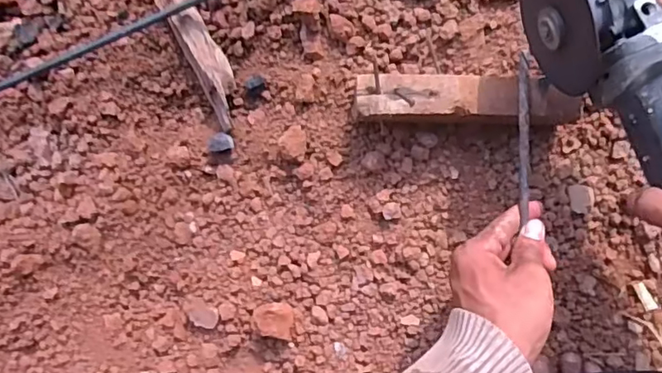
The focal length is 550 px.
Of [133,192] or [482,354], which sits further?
[133,192]

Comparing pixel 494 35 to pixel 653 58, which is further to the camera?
pixel 494 35

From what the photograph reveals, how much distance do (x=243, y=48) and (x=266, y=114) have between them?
0.063 m

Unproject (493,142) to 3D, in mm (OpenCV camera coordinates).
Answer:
(149, -40, 499)

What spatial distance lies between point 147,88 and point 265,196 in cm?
15.0

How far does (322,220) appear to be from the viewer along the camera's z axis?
1.697 feet

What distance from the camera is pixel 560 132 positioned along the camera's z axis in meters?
0.494

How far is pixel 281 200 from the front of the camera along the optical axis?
522 millimetres

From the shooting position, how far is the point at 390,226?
0.514 metres

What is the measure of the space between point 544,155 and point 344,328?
246mm

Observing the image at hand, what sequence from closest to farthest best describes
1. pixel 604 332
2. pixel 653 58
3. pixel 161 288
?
1. pixel 653 58
2. pixel 604 332
3. pixel 161 288

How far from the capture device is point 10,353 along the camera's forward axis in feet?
1.895

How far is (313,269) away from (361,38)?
0.706 ft

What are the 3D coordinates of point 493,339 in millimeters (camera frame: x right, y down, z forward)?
(107, 100, 356)

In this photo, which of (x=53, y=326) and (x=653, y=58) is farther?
(x=53, y=326)

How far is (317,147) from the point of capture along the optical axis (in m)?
0.510

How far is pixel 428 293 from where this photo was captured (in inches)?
20.07

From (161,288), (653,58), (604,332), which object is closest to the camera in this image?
(653,58)

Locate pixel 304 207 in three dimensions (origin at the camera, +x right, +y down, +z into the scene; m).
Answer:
(-0.023, 0.020, 0.520)

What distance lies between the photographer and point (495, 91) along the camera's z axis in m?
0.449

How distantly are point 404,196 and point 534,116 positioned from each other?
0.134 metres

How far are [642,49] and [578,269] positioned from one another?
8.95 inches

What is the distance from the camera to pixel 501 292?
36.6 cm
